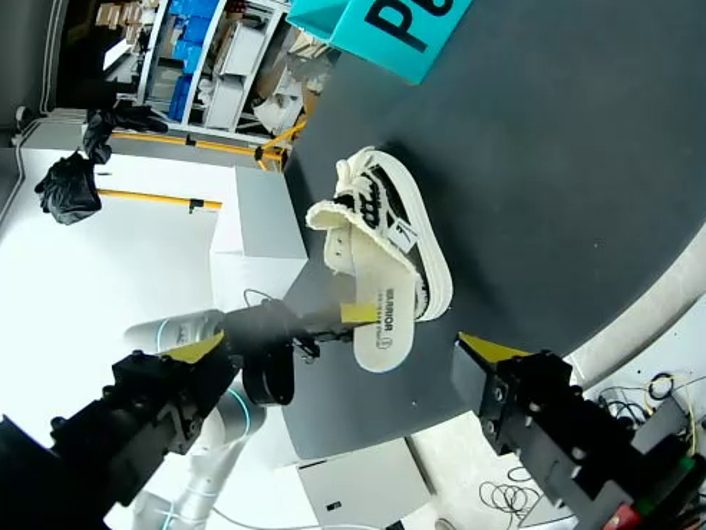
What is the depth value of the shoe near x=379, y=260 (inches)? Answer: Approximately 13.8 in.
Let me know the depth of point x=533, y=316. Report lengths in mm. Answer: Depth: 257 mm.
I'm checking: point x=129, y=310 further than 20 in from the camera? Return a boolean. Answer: true
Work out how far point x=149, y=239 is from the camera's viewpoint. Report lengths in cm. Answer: The depth is 167.2 cm.
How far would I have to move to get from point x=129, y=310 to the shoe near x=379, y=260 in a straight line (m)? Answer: roughly 1.681 m
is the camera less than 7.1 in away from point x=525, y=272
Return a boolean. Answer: false
